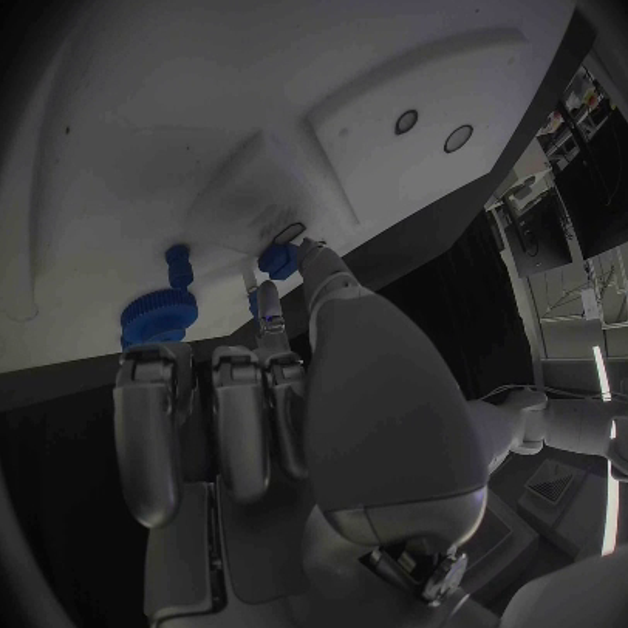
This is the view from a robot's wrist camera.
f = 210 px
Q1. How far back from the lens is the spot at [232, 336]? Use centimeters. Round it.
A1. 33 cm

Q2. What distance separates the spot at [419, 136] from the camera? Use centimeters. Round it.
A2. 9 cm

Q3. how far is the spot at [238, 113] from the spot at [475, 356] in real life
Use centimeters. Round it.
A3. 139 cm

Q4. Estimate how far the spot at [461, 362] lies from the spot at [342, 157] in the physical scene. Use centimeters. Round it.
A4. 132 cm

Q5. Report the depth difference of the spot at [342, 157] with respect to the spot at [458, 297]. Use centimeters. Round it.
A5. -99 cm

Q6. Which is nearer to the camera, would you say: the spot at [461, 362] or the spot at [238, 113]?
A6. The spot at [238, 113]

